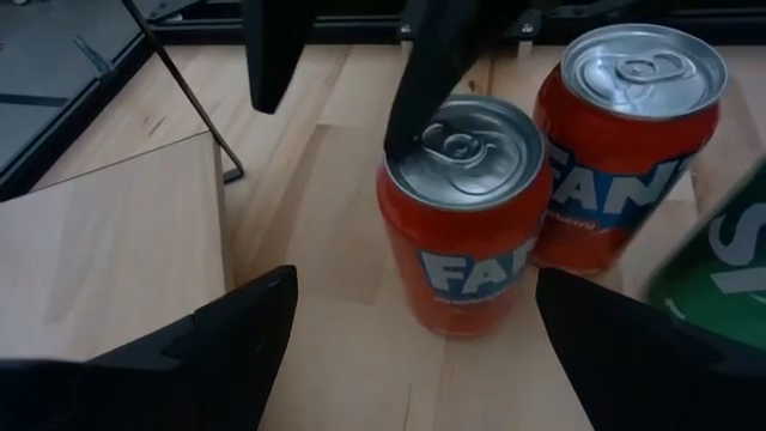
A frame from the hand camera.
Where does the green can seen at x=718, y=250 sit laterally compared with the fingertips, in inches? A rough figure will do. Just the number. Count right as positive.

5

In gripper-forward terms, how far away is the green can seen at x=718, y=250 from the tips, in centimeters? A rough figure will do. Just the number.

4

